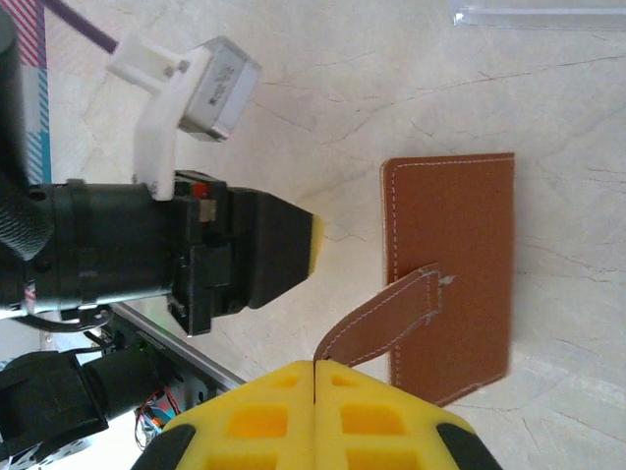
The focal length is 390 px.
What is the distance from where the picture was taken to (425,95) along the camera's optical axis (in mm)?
217

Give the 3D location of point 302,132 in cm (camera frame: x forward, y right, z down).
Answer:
(26.9, -0.8, -7.1)

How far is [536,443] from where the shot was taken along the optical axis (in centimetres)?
20.7

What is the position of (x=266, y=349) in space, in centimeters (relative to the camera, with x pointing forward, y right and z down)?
(31.9, -3.8, 9.5)

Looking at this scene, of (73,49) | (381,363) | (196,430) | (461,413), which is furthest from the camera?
(73,49)

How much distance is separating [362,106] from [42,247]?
0.185 meters

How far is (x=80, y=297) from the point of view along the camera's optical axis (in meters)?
0.157

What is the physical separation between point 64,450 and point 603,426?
37.8 cm

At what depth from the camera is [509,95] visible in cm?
19.3

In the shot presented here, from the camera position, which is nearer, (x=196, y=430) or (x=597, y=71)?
(x=196, y=430)

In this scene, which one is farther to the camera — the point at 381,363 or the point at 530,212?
the point at 381,363

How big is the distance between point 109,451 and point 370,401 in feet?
1.952

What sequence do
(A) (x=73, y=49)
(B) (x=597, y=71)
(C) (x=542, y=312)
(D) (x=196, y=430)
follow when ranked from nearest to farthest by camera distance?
(D) (x=196, y=430), (B) (x=597, y=71), (C) (x=542, y=312), (A) (x=73, y=49)

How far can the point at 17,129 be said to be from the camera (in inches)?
4.24

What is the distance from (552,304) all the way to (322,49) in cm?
20.1

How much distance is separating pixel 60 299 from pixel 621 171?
0.806ft

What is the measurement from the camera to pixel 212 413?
0.066 metres

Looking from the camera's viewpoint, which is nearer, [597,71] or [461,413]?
[597,71]

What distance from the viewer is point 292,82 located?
26.8cm

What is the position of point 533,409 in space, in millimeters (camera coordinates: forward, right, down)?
(206, 118, 93)

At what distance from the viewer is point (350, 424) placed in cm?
7.1

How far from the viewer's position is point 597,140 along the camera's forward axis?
0.575 ft

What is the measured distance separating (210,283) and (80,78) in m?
0.406
